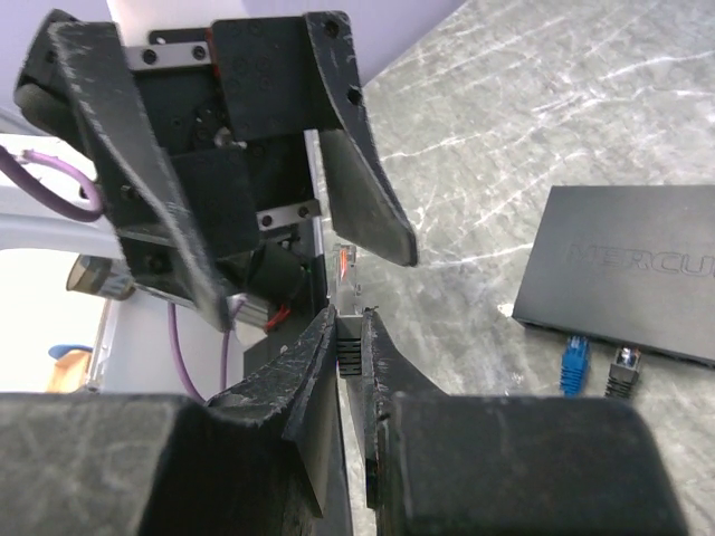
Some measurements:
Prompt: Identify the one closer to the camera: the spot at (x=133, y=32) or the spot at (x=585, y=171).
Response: The spot at (x=133, y=32)

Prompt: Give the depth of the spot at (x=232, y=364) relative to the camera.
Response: 0.505 m

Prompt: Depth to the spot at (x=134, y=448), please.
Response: 0.032 m

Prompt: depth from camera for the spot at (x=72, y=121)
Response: 0.231 m

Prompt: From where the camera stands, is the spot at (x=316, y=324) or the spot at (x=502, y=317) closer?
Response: The spot at (x=316, y=324)

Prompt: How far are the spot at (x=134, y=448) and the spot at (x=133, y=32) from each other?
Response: 0.192 m

